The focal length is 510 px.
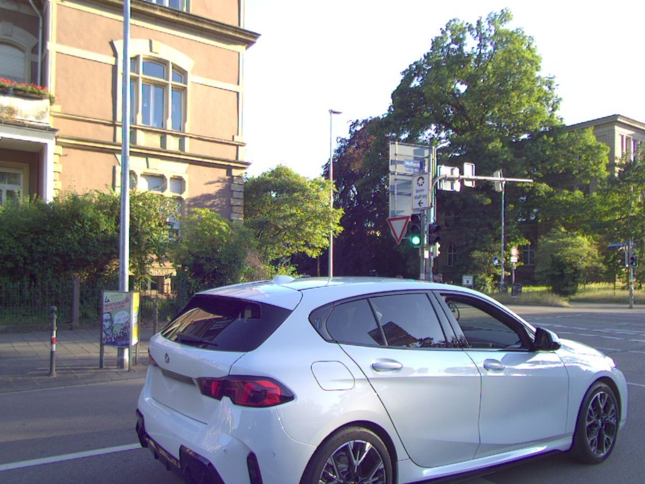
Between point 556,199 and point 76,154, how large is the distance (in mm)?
42639

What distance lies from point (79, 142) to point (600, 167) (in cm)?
4421

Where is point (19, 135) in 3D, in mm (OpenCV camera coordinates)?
(-9416, -3215, 15124)

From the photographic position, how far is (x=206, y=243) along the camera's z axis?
14.1 metres

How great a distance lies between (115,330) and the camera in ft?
26.5

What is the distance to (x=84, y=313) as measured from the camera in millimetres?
13123

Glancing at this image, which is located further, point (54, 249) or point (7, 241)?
point (54, 249)

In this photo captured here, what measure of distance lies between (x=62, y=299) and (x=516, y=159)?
138 ft

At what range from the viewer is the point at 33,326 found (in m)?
11.6

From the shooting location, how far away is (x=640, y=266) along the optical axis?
134ft

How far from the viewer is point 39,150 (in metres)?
16.0

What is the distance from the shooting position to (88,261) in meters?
14.1

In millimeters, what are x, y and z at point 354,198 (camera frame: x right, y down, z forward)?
(3894, -5203, 65753)

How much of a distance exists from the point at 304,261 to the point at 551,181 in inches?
1431

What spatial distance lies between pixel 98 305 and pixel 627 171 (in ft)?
147

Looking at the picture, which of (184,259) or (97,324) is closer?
(97,324)

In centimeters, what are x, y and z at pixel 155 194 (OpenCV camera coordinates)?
(-511, -141, 1523)

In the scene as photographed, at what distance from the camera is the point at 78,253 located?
13.4 m

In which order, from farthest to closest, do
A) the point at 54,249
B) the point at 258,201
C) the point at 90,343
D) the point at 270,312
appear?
the point at 258,201, the point at 54,249, the point at 90,343, the point at 270,312

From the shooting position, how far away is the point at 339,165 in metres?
63.1

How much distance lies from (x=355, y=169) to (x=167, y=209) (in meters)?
50.1

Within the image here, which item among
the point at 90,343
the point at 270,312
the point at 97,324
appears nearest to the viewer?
the point at 270,312

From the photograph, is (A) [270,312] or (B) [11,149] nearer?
(A) [270,312]
